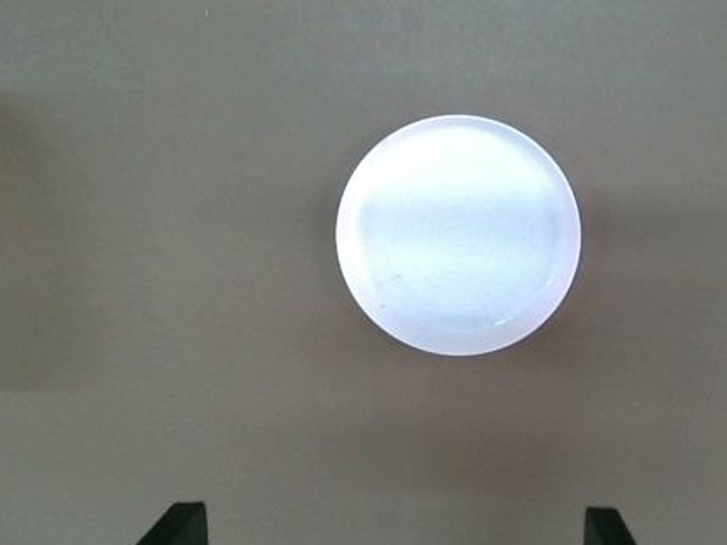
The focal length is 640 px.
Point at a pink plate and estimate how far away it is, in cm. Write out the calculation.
Pixel: (458, 236)
Endpoints: (336, 235), (580, 235)
Apparent size = 580 - 336 = 244 px
Real size ≈ 18.4 cm
Distance from the camera = focal length · real size / apparent size = 640 · 18.4 / 244 = 48.3 cm
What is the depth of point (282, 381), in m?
0.548
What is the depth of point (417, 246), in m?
0.500
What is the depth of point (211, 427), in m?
0.566
